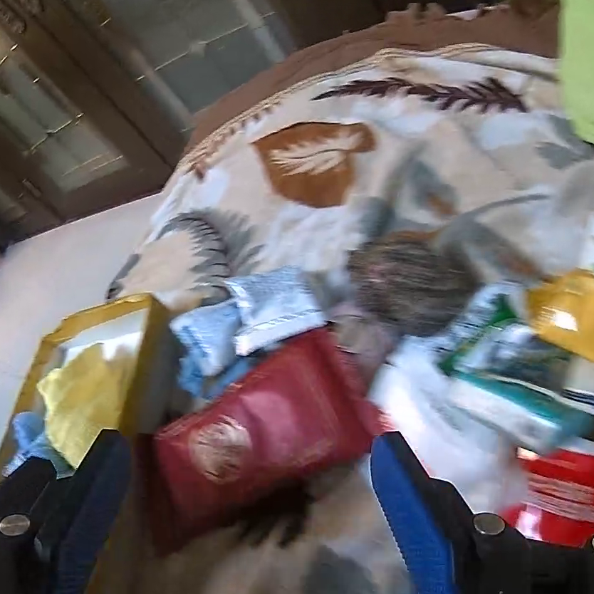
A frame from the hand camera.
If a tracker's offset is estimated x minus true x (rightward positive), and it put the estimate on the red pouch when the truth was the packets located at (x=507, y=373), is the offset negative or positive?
Negative
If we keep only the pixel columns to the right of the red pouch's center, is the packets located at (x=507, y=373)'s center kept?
Yes
